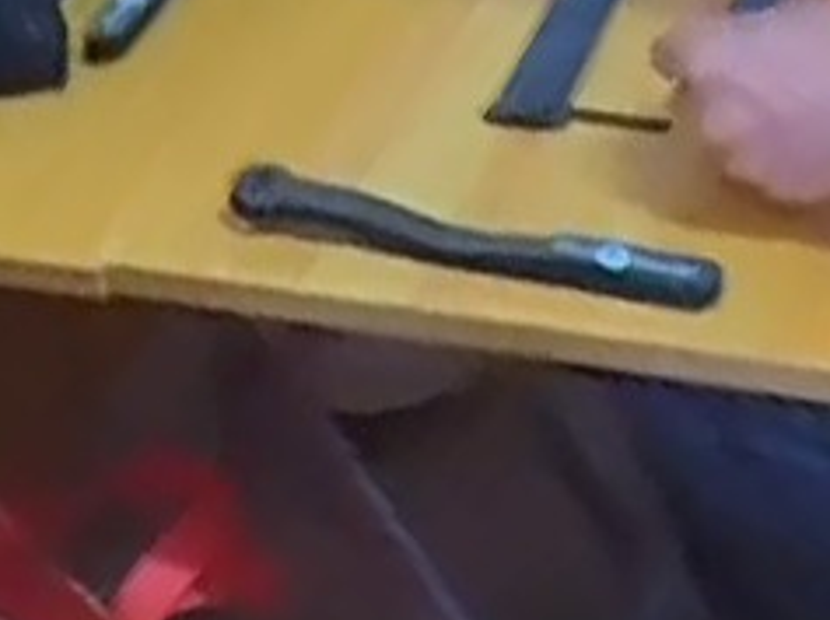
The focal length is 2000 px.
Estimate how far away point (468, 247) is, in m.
0.768
